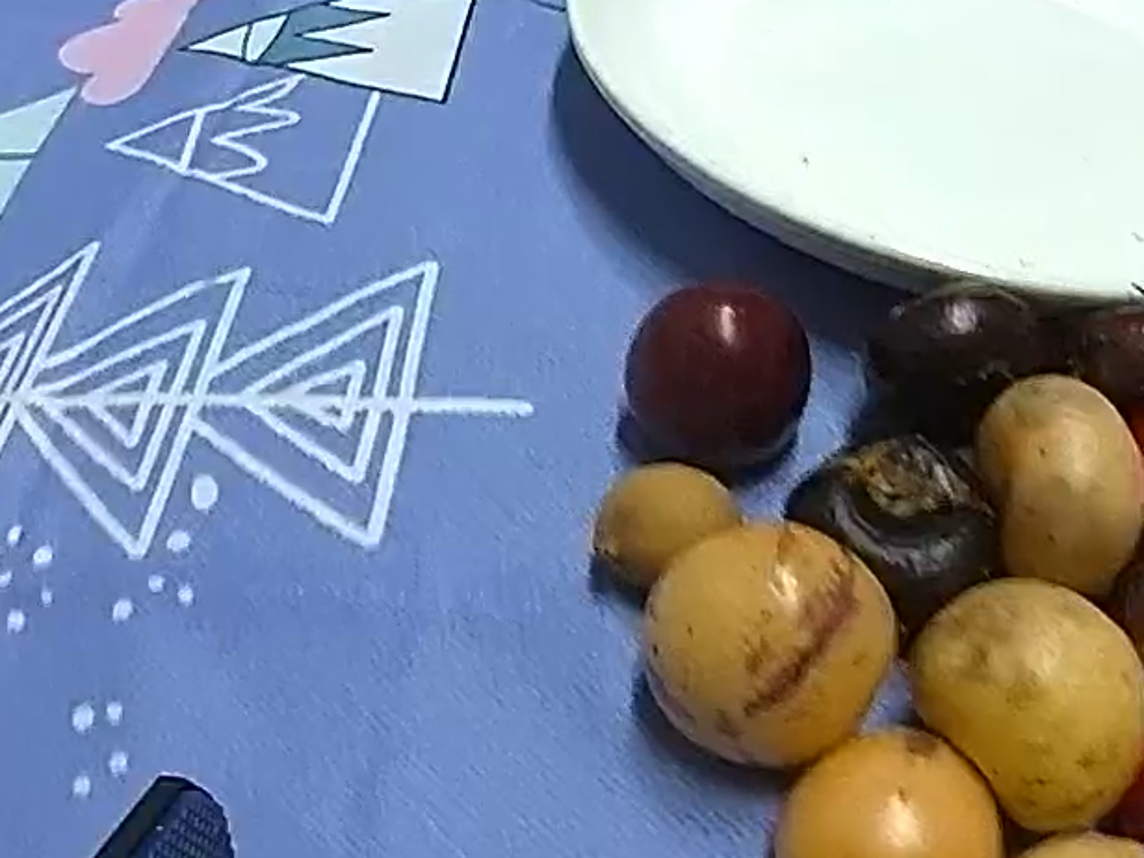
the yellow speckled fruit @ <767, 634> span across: 1.6 inches
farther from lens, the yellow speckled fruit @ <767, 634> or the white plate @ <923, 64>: the white plate
